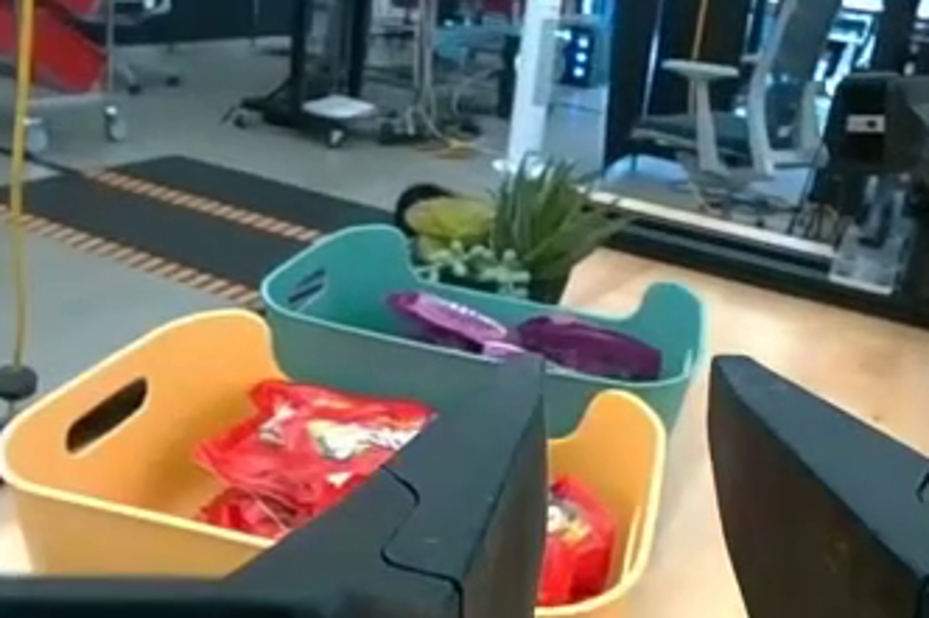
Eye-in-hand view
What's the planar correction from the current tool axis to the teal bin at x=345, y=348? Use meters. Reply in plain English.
The alignment correction needed for the teal bin at x=345, y=348 in the end effector's frame is 0.103 meters to the left and 0.120 meters down.
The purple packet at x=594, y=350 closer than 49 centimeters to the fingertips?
Yes.
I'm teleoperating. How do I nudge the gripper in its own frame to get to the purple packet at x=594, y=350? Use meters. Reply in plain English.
Measured from the fingertips in the gripper's frame, the purple packet at x=594, y=350 lies 0.005 meters to the right, 0.151 meters down and 0.306 meters forward.
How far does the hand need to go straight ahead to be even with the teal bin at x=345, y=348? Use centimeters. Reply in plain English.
The remaining forward travel before the fingers are even with the teal bin at x=345, y=348 is 24.8 centimeters.
